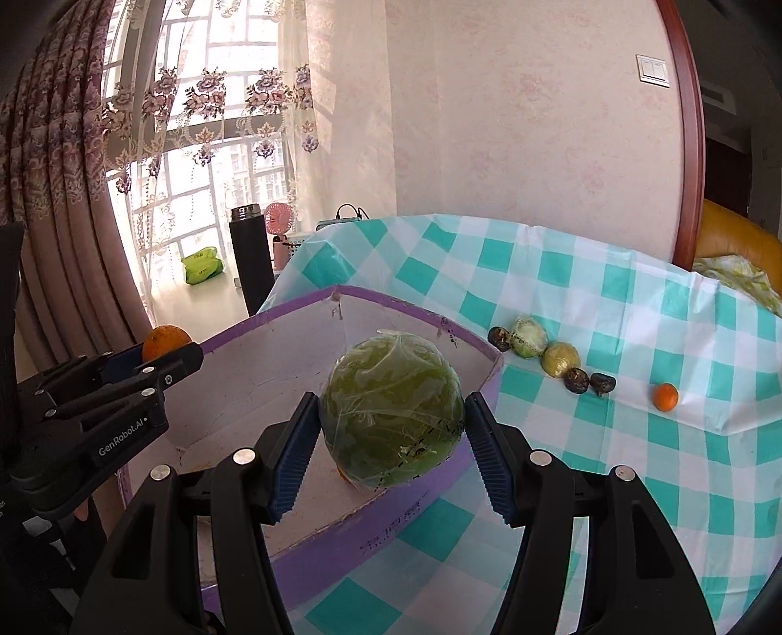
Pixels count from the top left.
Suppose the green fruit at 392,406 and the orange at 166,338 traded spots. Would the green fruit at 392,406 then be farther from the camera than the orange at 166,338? yes
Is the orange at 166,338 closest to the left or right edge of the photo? left
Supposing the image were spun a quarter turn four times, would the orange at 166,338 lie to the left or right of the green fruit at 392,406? left
